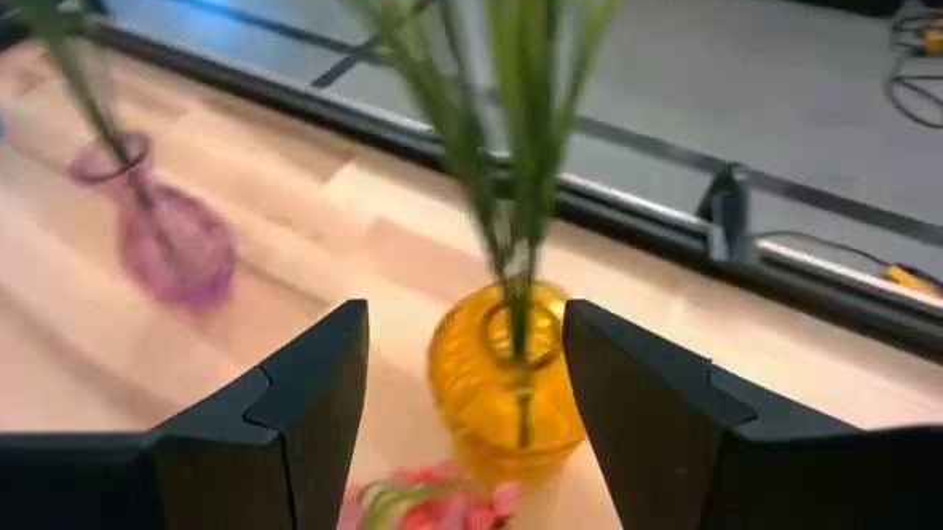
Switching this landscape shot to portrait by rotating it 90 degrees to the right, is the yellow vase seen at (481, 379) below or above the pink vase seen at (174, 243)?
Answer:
below
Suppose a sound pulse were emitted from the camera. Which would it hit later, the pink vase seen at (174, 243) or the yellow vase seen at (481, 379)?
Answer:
the pink vase
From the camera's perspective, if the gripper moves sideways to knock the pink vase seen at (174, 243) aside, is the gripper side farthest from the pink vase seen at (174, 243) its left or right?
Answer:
right
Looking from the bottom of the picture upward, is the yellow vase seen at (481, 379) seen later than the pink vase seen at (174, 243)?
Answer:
no
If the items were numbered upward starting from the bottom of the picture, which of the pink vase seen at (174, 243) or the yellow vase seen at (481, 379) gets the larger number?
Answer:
the pink vase
